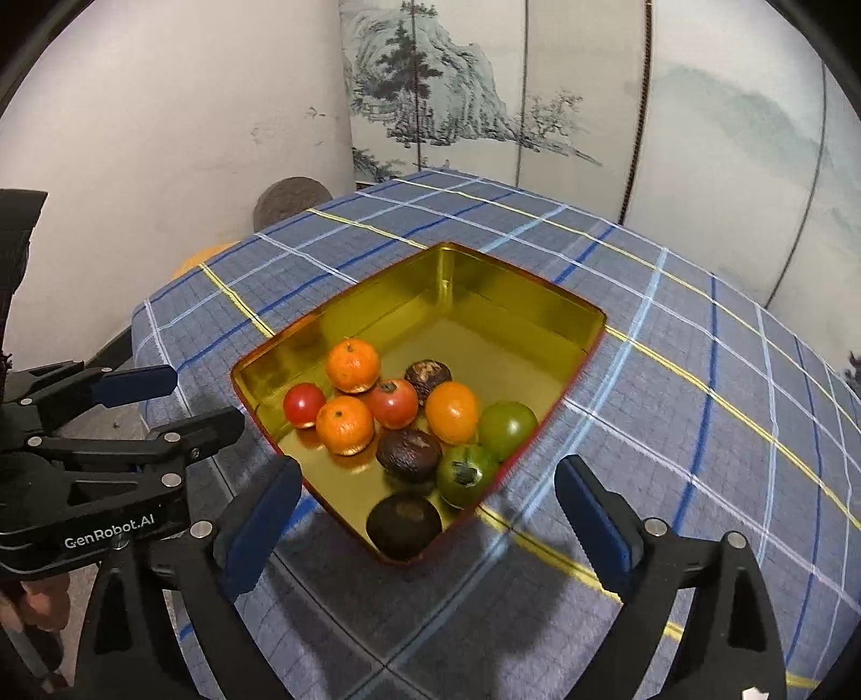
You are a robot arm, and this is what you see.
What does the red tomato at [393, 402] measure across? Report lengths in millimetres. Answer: 30 mm
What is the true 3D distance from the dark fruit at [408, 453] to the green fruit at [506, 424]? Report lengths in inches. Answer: 2.4 in
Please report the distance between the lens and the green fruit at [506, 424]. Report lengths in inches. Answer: 7.4 in
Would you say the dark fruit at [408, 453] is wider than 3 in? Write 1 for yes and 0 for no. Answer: 0
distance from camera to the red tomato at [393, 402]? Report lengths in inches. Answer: 8.0 in
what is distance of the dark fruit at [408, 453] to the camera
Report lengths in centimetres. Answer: 18.0 cm
